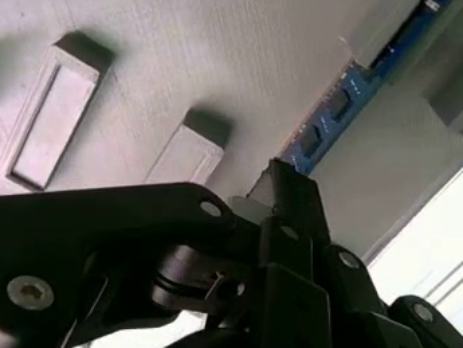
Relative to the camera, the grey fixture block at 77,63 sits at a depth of 16.8cm.
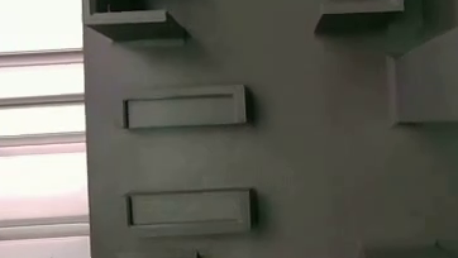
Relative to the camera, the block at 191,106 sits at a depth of 22.2cm.
